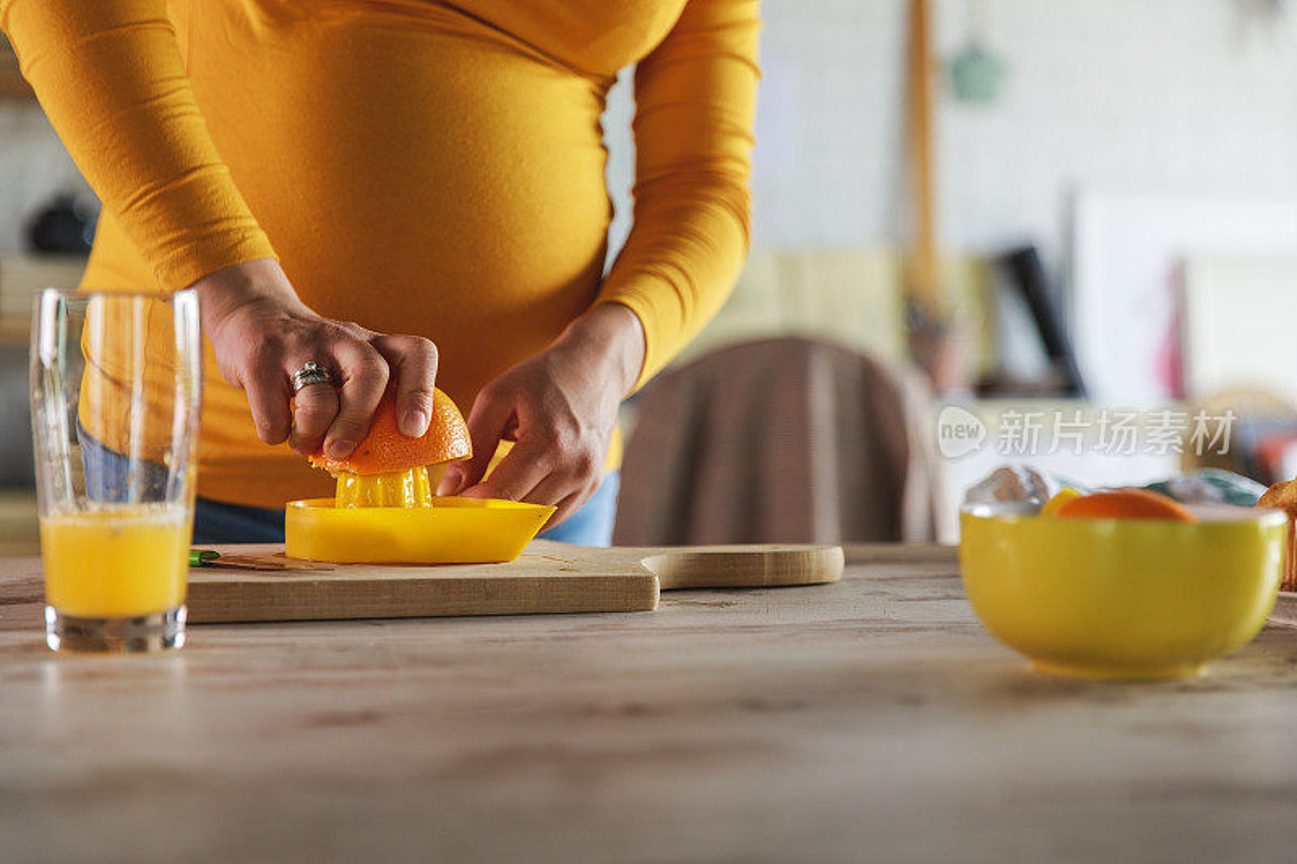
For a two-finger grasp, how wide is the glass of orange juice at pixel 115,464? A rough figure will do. 7 centimeters.
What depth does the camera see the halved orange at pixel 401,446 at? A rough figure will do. 114 centimeters.
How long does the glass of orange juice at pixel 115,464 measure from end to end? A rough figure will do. 16 centimeters.
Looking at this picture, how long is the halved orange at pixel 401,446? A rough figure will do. 9 centimeters.
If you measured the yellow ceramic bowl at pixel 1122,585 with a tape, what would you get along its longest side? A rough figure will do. 13 centimeters.
